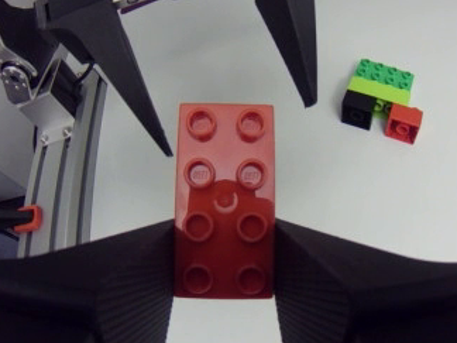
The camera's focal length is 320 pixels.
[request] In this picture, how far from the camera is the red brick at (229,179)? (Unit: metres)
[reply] ~0.10 metres.
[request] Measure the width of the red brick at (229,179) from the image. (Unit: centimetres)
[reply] ~3 centimetres.
